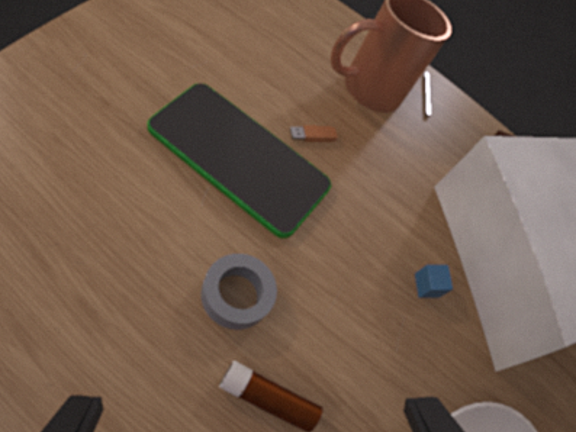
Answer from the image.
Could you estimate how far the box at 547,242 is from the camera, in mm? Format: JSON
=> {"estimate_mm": 347}
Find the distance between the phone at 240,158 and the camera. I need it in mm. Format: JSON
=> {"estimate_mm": 397}
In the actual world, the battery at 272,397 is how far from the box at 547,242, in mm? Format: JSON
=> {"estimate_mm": 242}
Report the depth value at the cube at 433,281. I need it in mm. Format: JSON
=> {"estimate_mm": 379}
